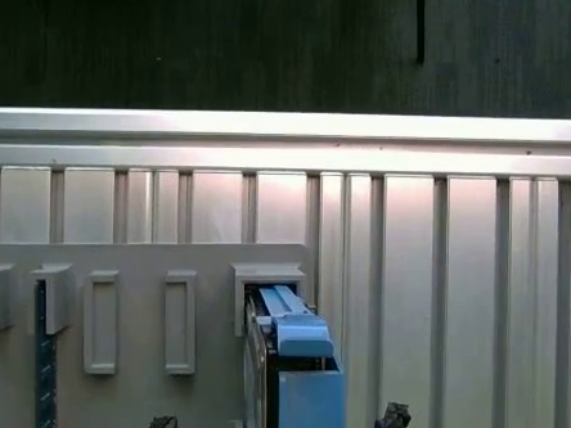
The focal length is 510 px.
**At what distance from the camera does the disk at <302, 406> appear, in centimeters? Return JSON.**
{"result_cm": 15.8}

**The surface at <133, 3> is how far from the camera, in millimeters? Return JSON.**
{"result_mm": 1103}

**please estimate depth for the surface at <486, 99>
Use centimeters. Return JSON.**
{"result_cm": 118.6}

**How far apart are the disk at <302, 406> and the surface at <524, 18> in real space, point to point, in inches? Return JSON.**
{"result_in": 50.3}

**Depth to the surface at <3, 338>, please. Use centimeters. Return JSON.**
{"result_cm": 29.2}

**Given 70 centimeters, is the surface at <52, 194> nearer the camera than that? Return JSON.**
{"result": true}

